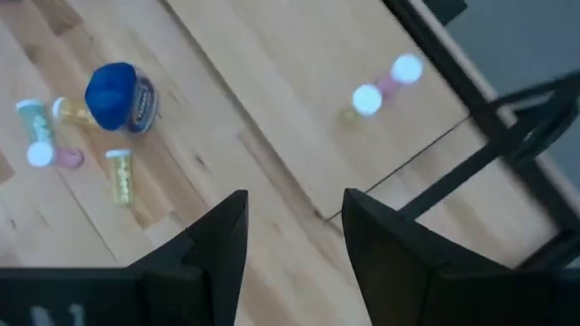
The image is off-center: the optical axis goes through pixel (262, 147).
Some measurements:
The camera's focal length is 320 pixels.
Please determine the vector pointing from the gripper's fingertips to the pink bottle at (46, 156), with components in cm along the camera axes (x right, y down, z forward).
(-23.4, -1.1, 21.9)
